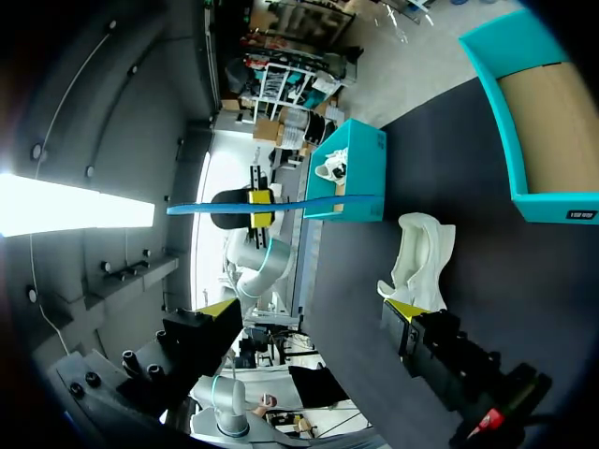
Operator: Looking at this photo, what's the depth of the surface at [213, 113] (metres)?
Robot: 4.03 m
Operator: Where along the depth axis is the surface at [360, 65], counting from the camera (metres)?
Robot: 2.23 m
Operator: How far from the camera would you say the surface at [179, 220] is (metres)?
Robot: 4.06 m
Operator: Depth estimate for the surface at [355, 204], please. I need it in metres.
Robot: 0.52 m
